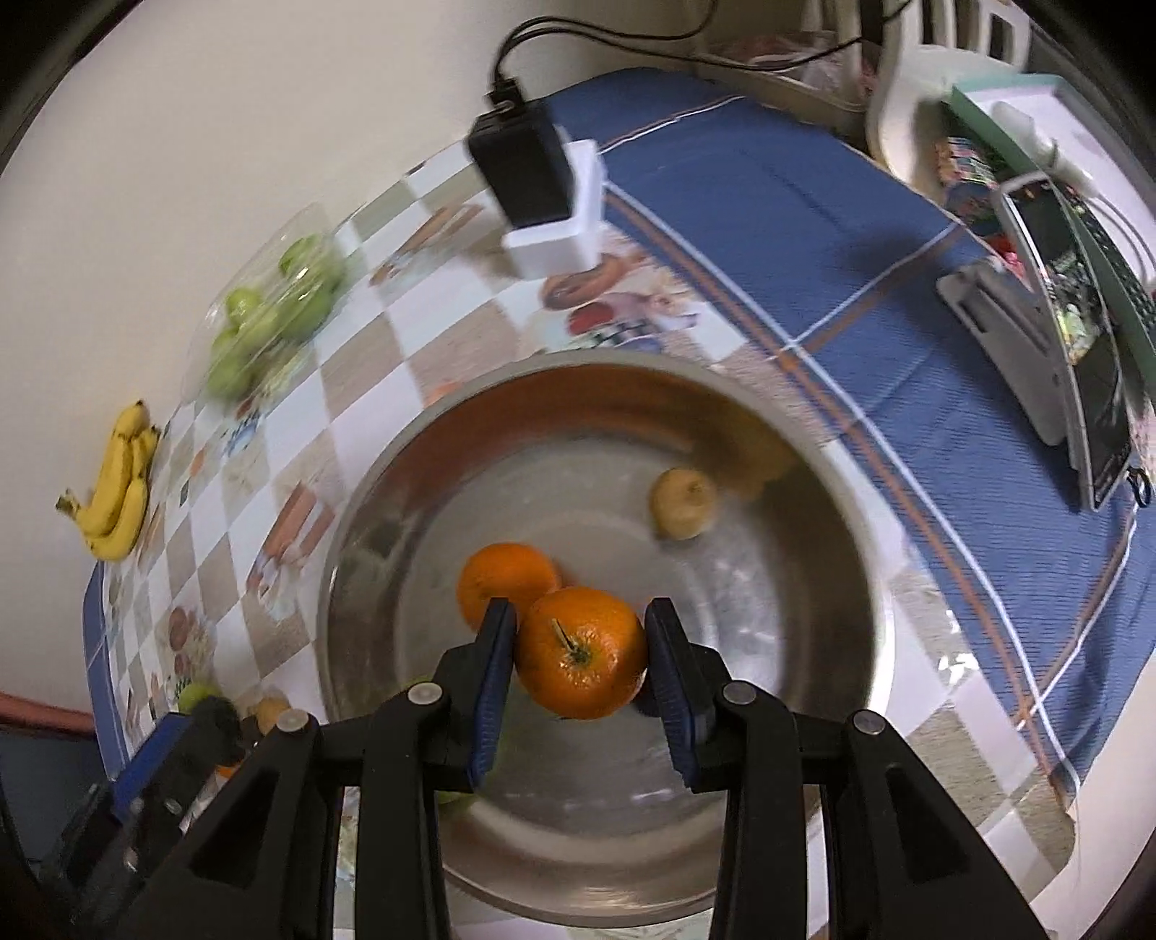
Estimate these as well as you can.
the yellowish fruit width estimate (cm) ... 2.6
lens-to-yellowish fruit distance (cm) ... 15.5
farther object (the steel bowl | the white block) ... white block
